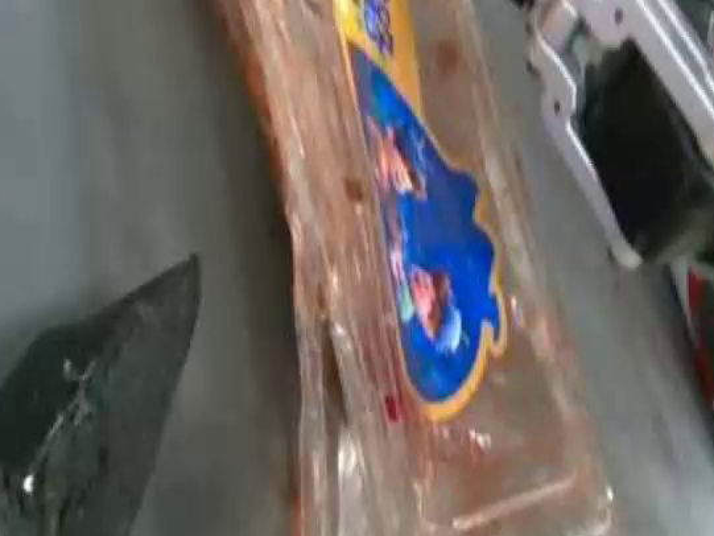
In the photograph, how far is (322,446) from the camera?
0.388ft

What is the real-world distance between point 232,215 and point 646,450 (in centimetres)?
20.1

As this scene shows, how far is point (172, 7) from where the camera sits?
0.18m

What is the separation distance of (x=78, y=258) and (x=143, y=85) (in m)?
0.04

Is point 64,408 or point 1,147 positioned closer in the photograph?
point 64,408

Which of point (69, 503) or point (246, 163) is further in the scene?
point (246, 163)

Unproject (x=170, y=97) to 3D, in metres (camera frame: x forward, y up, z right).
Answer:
(0.167, 0.033, -0.047)

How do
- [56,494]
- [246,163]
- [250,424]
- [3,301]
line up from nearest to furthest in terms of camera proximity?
1. [56,494]
2. [3,301]
3. [250,424]
4. [246,163]

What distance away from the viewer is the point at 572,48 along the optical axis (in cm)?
17.5

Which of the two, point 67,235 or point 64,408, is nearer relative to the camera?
point 64,408

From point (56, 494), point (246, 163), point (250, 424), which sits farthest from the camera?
point (246, 163)

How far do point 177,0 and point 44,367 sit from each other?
10.7 centimetres

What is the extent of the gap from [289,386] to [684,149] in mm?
105

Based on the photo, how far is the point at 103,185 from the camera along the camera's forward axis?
0.14 meters

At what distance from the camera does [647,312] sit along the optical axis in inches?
12.74

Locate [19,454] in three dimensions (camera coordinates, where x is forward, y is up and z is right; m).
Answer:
(0.080, -0.017, -0.041)

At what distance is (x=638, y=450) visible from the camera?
264 mm

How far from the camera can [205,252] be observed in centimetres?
15.8

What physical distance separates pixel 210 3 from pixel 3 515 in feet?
0.45

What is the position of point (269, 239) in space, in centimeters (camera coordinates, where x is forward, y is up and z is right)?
(17.2, 0.6, -2.3)

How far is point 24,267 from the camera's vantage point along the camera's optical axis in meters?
0.13

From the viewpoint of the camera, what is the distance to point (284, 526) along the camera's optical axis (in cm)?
14.7
